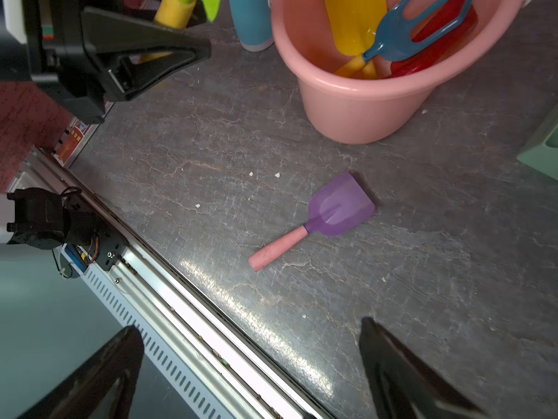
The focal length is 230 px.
### Pushing a blind up over this picture from the bottom, which disappears first: the blue fork at (403, 32) or the purple spade at (340, 207)?
the purple spade

### In pixel coordinates, is x of the red trowel at (435, 50) minus x of the purple spade at (340, 207) positive or negative?
positive

### If the red trowel at (435, 50) tows the purple spade at (340, 207) behind it, which way is the pair heading in the image, right or left?
right

